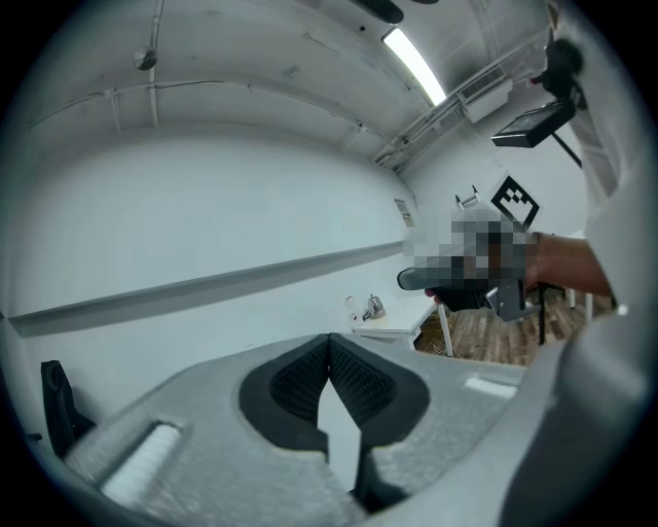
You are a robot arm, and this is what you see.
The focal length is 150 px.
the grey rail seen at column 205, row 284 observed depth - 0.86 m.
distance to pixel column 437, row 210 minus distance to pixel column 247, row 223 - 1.53 m.
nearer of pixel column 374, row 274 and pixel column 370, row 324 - Pixel column 370, row 324.
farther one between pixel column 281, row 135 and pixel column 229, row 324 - Pixel column 281, row 135.
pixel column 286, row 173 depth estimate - 1.28 m.
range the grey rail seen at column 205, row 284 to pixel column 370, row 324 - 1.32 m.
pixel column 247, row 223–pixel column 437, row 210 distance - 3.11 m.
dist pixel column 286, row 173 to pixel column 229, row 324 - 1.31 m.
